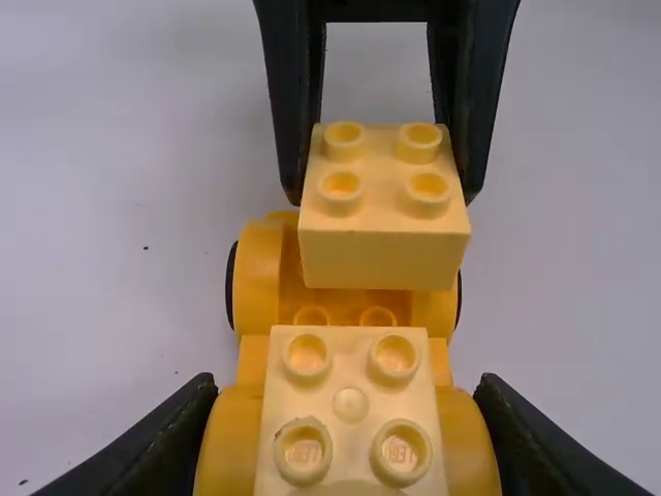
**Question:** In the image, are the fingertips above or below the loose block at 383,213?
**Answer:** Below.

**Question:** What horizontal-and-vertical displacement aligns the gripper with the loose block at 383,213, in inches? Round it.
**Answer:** 0 inches to the right and 2 inches up.

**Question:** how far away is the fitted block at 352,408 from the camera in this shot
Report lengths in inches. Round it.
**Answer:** 3 inches.

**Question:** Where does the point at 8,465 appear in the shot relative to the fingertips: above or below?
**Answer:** Below.

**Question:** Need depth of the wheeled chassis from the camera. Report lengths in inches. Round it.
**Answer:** 4 inches.

